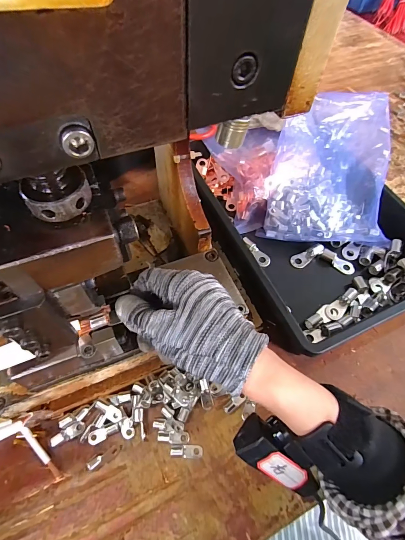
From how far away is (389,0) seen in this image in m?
0.860

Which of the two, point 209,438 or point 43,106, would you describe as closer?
point 43,106

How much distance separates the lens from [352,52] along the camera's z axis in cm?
76.2

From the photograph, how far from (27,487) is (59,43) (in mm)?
368

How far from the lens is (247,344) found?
8.35 inches

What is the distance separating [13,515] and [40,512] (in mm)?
25

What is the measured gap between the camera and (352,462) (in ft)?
0.677

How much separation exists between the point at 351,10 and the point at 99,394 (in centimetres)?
121.7

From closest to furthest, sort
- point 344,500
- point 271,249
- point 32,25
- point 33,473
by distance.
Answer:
1. point 32,25
2. point 344,500
3. point 33,473
4. point 271,249

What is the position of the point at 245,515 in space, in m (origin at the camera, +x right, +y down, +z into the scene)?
(0.040, 0.232, 0.292)

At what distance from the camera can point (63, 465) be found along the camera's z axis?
307 mm

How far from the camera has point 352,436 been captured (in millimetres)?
208

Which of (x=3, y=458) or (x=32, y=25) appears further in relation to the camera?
(x=3, y=458)

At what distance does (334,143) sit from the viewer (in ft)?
1.409

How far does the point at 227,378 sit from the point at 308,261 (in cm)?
28.3

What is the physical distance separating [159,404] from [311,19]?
338mm

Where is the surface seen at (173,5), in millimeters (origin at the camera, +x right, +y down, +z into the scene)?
(-9, -78, 90)

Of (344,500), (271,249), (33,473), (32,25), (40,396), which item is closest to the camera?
(32,25)

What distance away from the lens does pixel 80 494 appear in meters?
0.296

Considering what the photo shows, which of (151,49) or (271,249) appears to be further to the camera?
(271,249)

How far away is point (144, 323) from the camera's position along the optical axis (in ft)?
0.737

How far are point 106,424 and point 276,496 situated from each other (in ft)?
0.601

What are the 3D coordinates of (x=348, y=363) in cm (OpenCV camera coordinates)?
(17.6, 11.3, 37.3)
